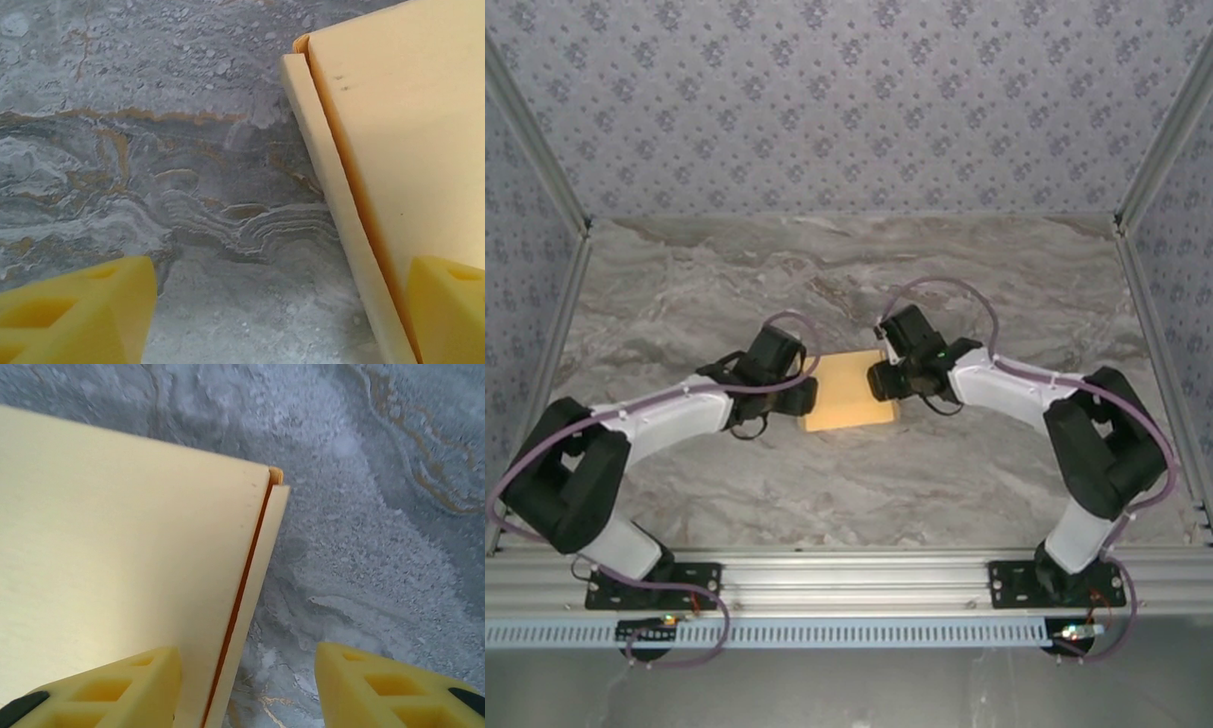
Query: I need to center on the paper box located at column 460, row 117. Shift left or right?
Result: right
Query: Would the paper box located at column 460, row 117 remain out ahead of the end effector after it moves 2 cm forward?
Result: Yep.
